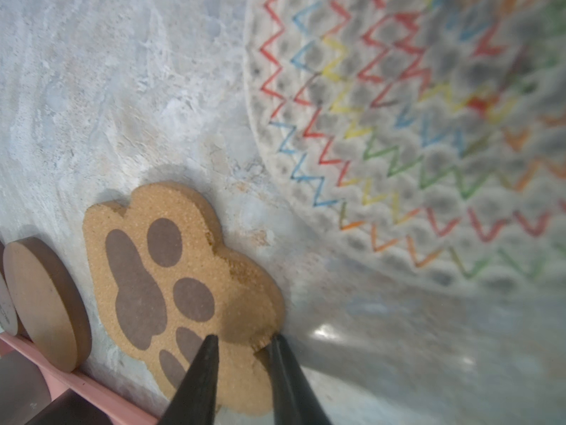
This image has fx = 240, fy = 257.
What's the depth to the white woven coaster located at column 400, row 129?
Roughly 6.2 centimetres.
What's the depth to the spot at pixel column 113, row 398?
Roughly 15.5 centimetres.
What's the depth to the spot at pixel column 396, row 349?
Roughly 7.7 centimetres.
What's the depth to the spot at pixel column 293, row 29?
Roughly 6.4 centimetres.
What's the depth to the spot at pixel column 152, row 118?
Roughly 9.1 centimetres.
What's the depth to the spot at pixel column 496, row 387?
Roughly 7.0 centimetres.
Along the viewing direction, how far away is the spot at pixel column 195, row 191?
It's roughly 9.0 centimetres from the lens.
